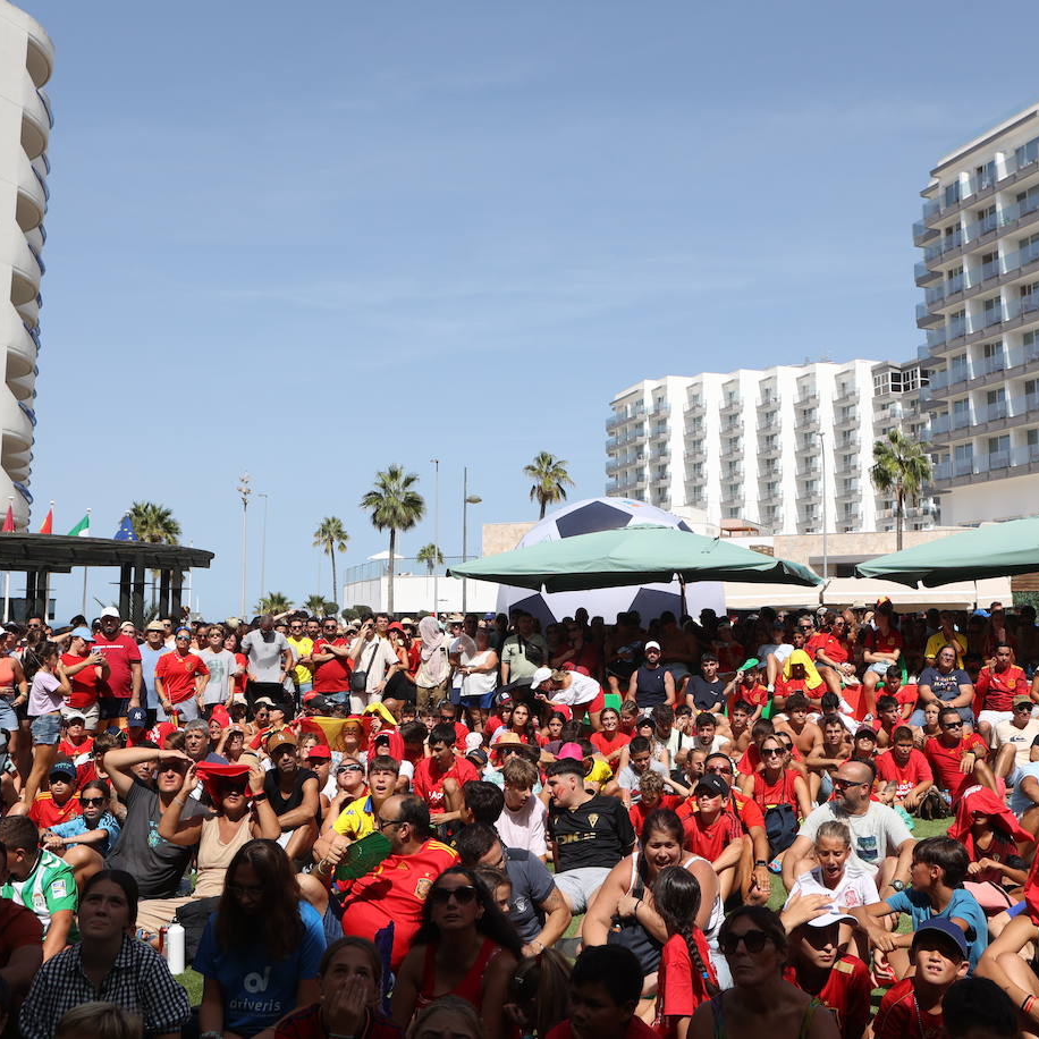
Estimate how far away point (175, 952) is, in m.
7.184
